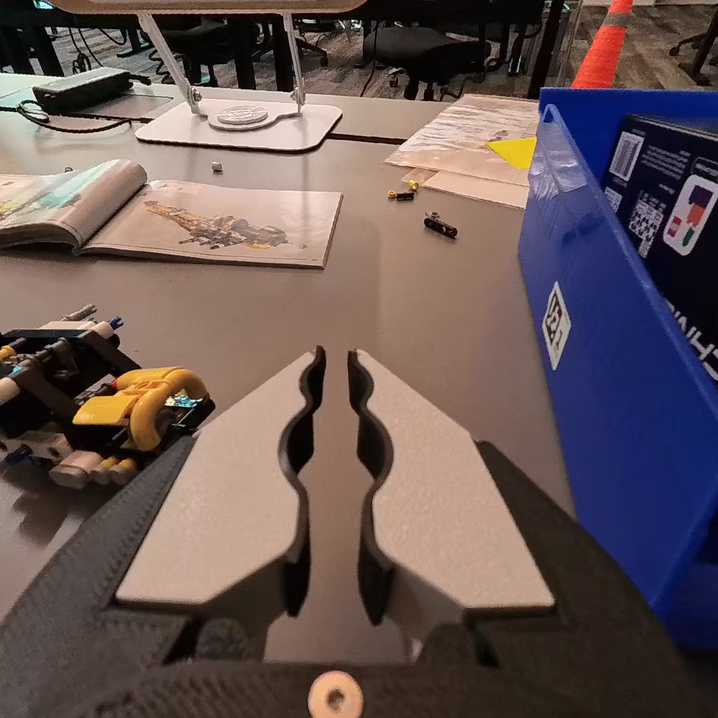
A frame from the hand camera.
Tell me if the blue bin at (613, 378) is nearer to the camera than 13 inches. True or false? True.
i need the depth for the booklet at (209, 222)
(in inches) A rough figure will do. 15 inches.
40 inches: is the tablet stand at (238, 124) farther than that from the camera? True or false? False.
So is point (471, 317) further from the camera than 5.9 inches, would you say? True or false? True.
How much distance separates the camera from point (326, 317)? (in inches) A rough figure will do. 11 inches.
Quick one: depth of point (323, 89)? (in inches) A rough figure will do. 129 inches.
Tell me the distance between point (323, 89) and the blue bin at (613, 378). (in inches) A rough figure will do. 144 inches.
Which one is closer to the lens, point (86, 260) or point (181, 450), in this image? Point (181, 450).
